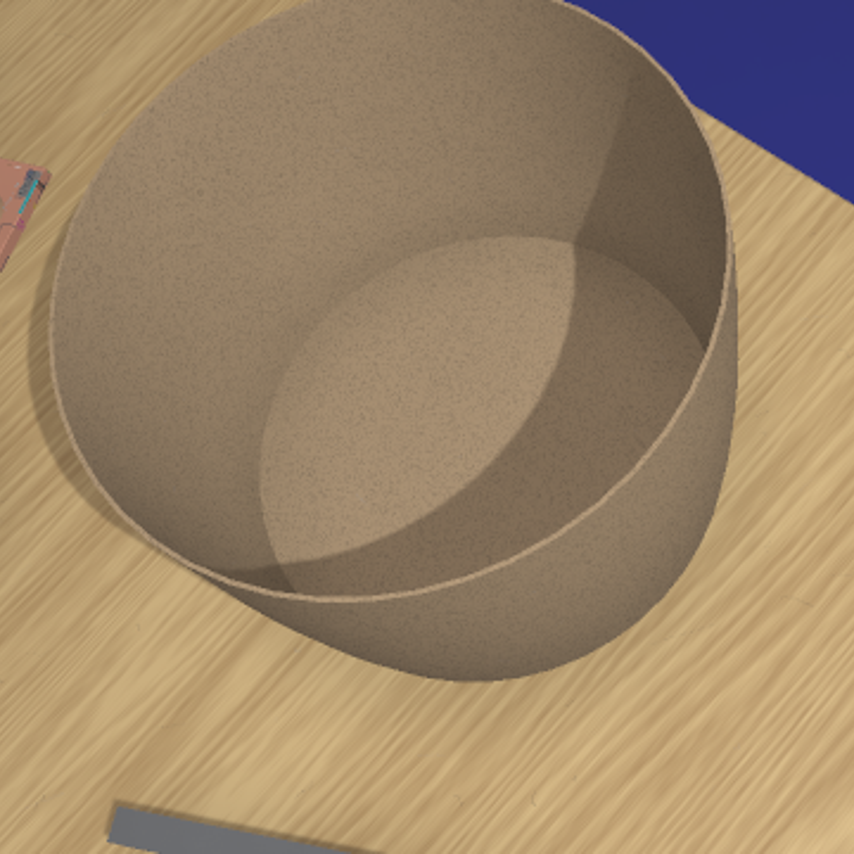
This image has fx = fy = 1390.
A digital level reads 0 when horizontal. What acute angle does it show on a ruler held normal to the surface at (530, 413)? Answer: 90 deg
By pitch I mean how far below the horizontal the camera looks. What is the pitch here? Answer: 63 deg
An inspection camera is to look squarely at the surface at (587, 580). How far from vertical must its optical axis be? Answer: 88 deg
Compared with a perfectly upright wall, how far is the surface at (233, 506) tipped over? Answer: 7 deg
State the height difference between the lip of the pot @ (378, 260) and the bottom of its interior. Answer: 17.5 cm
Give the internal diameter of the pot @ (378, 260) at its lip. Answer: 25.0 cm
